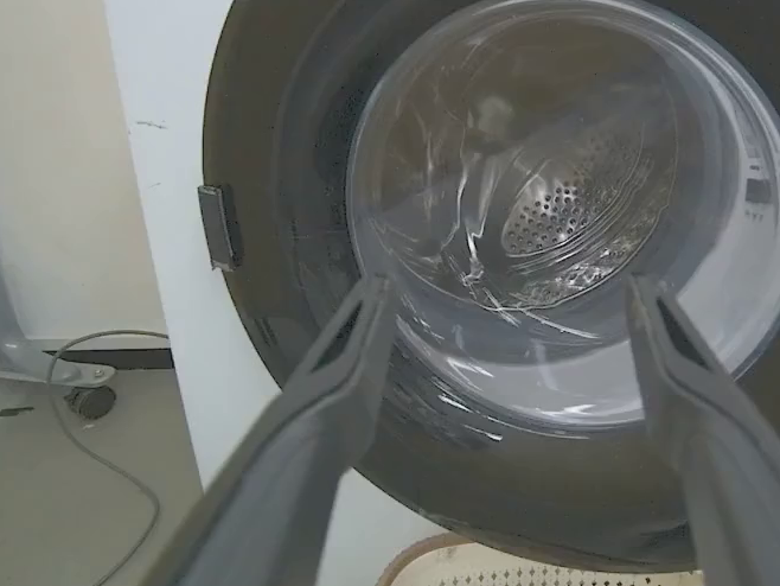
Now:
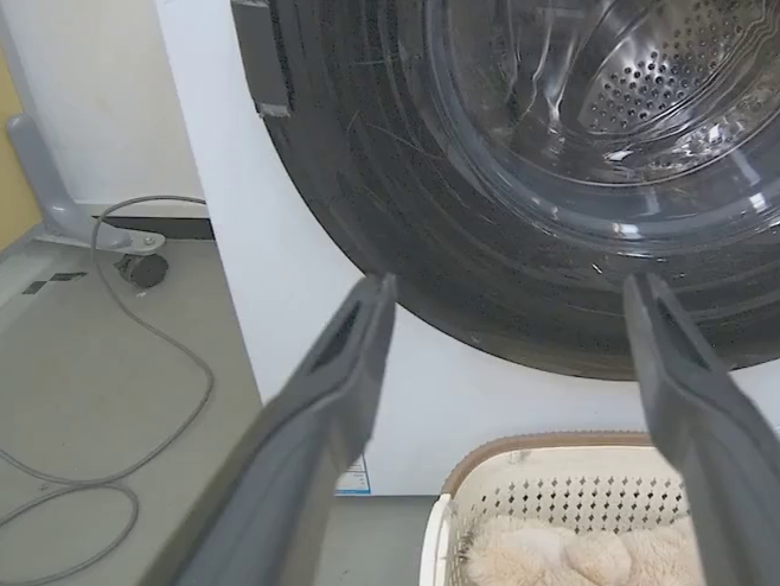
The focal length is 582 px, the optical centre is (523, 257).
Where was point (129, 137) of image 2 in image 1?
[86, 275]
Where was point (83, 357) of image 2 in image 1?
[29, 491]
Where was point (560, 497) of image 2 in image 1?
out of view
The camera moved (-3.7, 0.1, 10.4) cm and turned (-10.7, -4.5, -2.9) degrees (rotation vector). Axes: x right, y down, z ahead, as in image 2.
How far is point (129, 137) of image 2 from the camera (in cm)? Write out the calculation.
Match in image 1: (86, 275)
Lens distortion: too large to triangulate
Depth by eye ≈ 94.1 cm
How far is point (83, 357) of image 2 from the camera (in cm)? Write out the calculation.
Match in image 1: (29, 491)
Lens distortion: too large to triangulate
Depth by eye ≈ 79.4 cm
